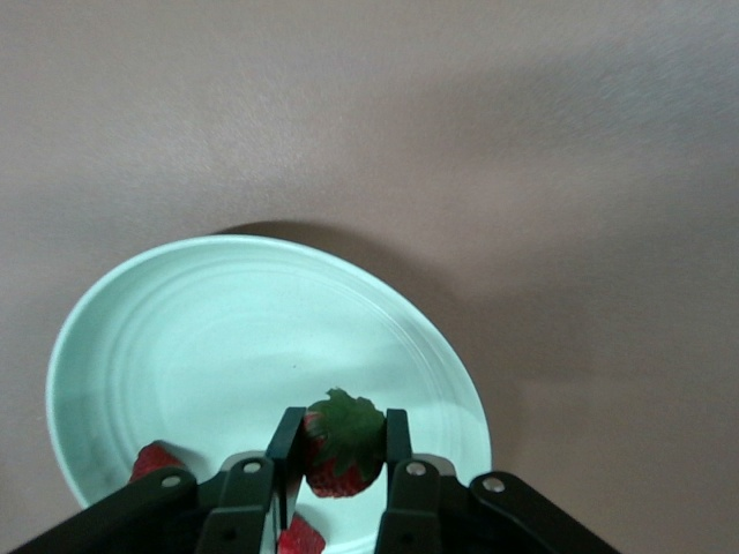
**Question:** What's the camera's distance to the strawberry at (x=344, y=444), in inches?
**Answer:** 5.4 inches

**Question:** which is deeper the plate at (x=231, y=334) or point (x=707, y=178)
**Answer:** the plate at (x=231, y=334)

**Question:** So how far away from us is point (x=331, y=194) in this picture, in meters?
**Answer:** 0.181 meters

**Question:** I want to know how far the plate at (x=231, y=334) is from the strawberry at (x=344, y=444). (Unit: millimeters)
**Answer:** 90 millimeters

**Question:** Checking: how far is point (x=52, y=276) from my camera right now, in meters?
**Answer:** 0.209 meters

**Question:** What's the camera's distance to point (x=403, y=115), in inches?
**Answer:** 6.7 inches

